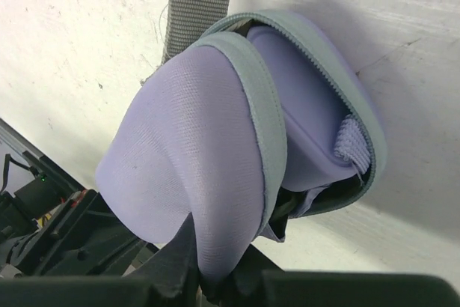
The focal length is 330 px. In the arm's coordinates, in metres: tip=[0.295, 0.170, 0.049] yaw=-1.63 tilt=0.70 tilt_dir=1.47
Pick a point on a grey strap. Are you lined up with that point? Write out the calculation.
Grey strap: pixel (188, 28)
Going straight down, the gripper lands at: (261, 170)
Gap right in the image ≈ -0.042 m
Gap up in the image ≈ 0.064 m
Image right, in the arm's axes = (cos(yaw), sin(yaw)) = (cos(-1.63), sin(-1.63)) = (-0.059, -0.998)
Image up, in the arm's axes = (-sin(yaw), cos(yaw)) = (0.998, -0.059)
Move = gap right * image right + gap up * image up = -0.042 * (-0.059, -0.998) + 0.064 * (0.998, -0.059) = (0.066, 0.038) m
Target = tip + move = (0.295, 0.170) + (0.066, 0.038) = (0.361, 0.208) m
Distance to move = sqrt(0.066^2 + 0.038^2) = 0.076 m
Lined up (within 0.02 m)? 0.076 >= 0.02, so no
